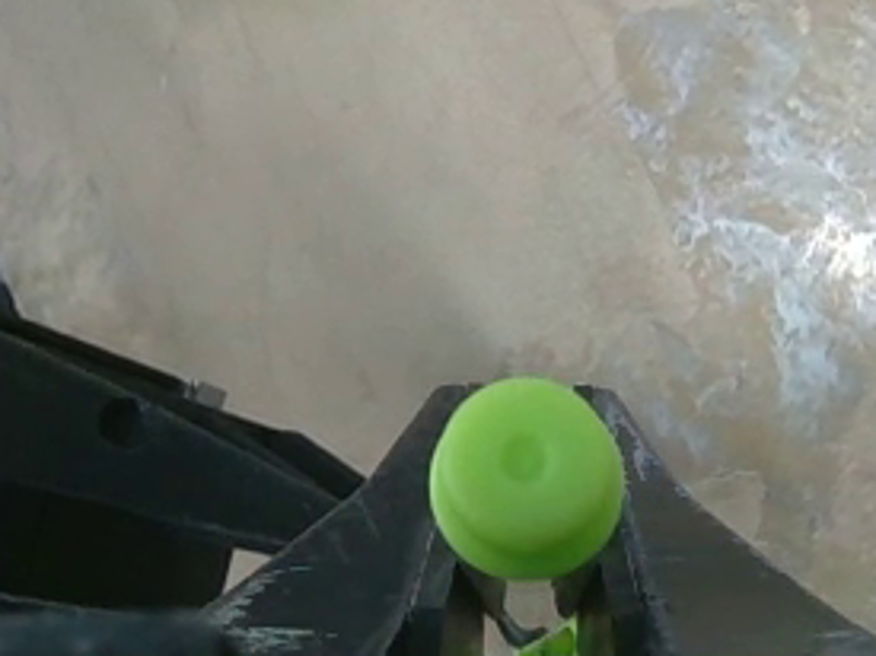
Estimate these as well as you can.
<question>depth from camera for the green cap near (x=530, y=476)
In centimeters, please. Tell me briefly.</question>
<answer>From the viewpoint of this photo, the green cap near (x=530, y=476) is 8.4 centimeters away.</answer>
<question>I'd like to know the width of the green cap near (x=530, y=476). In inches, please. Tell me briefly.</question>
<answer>The physical width of the green cap near (x=530, y=476) comes out to 0.5 inches.</answer>
